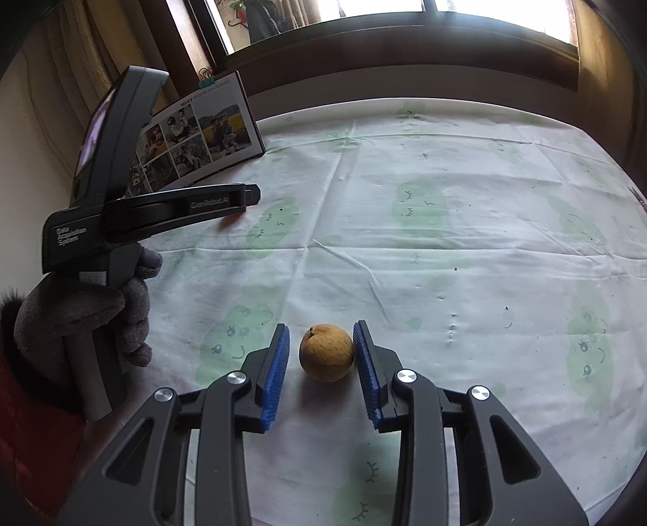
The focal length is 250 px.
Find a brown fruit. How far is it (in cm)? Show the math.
Pixel: (326, 346)
Endpoints: (299, 353), (352, 353)
Size in pixels = 352 - 299 = 53 px
Physical size ~ 2.4 cm
Distance from the camera = focal length * physical size / size in pixels = 250 * 2.4 / 53 = 11.3 cm
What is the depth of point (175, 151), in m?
0.316
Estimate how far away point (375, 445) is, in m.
0.089
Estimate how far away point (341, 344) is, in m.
0.107
